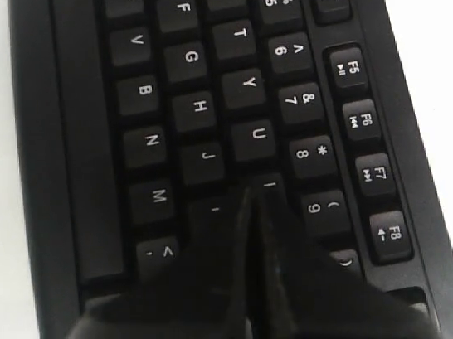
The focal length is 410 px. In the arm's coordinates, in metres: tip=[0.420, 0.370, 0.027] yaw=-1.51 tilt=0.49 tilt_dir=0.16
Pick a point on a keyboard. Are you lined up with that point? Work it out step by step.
Keyboard: pixel (175, 65)
Going straight down, the gripper lands at: (254, 229)
Error right in the picture ≈ -0.030 m
Error up in the picture ≈ 0.057 m
Picture right, in the arm's axes = (cos(yaw), sin(yaw)) = (cos(-1.51), sin(-1.51)) = (0.061, -0.998)
Picture up, in the arm's axes = (-sin(yaw), cos(yaw)) = (0.998, 0.061)
Move = error right × picture right + error up × picture up = -0.030 × (0.061, -0.998) + 0.057 × (0.998, 0.061) = (0.055, 0.033) m
New position = tip + move = (0.420, 0.370) + (0.055, 0.033) = (0.475, 0.403) m
Length of the move = √(0.055² + 0.033²) = 0.064 m
Lined up (within 0.02 m)? 0.064 ≥ 0.02, so no
